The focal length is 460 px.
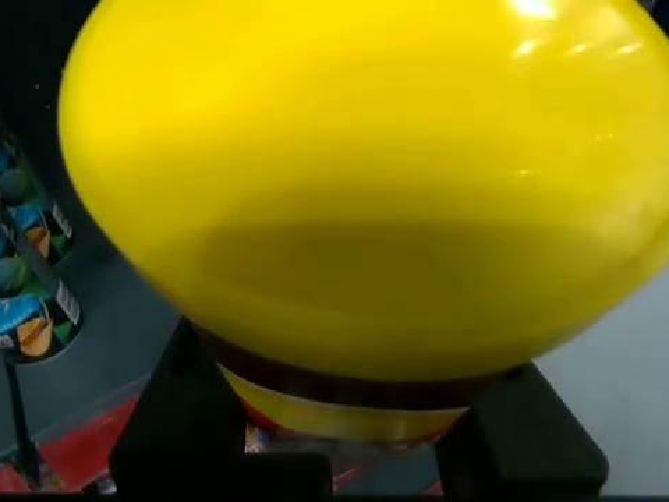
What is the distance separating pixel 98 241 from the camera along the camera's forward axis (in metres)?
0.404

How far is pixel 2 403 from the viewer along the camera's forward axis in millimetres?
294

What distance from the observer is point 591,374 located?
1262mm

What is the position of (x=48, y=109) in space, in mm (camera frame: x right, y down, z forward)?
(-288, -143, 430)

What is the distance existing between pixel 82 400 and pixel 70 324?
6.0 centimetres

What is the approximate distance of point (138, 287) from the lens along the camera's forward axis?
1.187ft

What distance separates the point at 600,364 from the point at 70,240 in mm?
1345

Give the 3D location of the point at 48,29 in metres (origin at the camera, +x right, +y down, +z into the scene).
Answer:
(-0.267, -0.206, 0.398)

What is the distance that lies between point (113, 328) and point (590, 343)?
134.0 centimetres

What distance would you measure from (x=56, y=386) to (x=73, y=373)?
0.014m

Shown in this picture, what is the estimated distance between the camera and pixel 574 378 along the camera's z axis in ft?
4.101

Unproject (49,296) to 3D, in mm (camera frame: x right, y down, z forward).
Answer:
(-196, 31, 293)

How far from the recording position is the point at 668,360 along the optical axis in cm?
129.9

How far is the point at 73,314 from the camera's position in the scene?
1.053 feet

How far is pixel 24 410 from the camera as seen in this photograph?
28.9 centimetres

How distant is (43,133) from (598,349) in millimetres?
1406

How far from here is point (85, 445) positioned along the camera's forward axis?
0.283 metres
